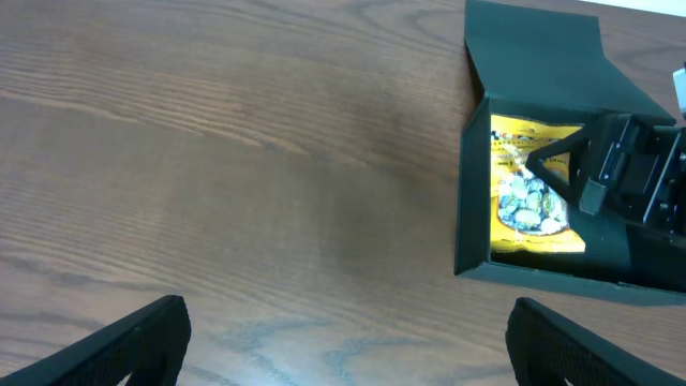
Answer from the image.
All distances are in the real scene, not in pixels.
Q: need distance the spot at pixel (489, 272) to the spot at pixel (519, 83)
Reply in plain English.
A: Going straight from the spot at pixel (489, 272) to the spot at pixel (519, 83) covers 222 mm.
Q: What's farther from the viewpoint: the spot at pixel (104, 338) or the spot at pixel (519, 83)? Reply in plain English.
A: In terms of distance to the camera, between the spot at pixel (104, 338) and the spot at pixel (519, 83) the larger belongs to the spot at pixel (519, 83).
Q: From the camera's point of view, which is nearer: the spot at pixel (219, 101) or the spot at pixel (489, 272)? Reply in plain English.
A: Comparing the spot at pixel (219, 101) and the spot at pixel (489, 272), the smaller distance from the camera belongs to the spot at pixel (489, 272).
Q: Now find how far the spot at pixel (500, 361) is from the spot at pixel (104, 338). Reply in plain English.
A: The vector from the spot at pixel (104, 338) to the spot at pixel (500, 361) has a length of 374 mm.
